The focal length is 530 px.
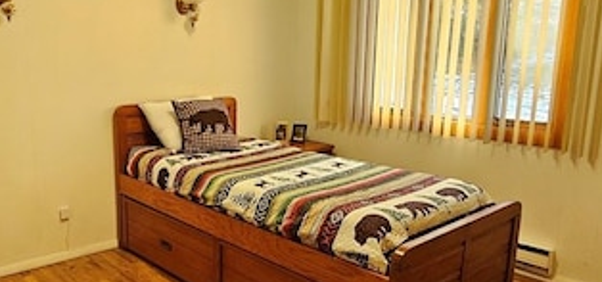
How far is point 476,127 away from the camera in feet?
11.2

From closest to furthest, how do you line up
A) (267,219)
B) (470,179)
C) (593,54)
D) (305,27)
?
(267,219)
(593,54)
(470,179)
(305,27)

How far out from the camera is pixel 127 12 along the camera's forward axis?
10.4 feet

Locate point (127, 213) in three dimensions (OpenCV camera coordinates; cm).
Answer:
(-113, 47, 325)

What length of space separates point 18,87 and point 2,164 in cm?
44

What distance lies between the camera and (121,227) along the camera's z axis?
3.30 metres

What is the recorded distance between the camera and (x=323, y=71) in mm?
4182

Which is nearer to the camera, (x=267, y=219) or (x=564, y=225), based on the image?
(x=267, y=219)

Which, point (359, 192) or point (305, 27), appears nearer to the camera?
point (359, 192)

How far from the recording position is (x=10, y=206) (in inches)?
109

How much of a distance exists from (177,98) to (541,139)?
2196 millimetres

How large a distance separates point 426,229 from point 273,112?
2280 millimetres

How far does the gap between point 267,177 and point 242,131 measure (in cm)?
146

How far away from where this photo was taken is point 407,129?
375 centimetres

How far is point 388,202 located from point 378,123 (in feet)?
5.51

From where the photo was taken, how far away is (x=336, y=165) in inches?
119

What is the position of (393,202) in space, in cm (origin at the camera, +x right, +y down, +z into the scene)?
(36, 26, 229)

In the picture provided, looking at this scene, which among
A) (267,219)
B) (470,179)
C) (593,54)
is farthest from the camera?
(470,179)

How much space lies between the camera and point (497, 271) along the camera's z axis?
2.56 metres

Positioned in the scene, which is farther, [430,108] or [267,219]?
[430,108]

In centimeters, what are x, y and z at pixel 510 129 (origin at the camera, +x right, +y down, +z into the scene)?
(116, -6, 331)

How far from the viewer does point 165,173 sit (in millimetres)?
2910

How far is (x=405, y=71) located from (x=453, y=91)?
1.15ft
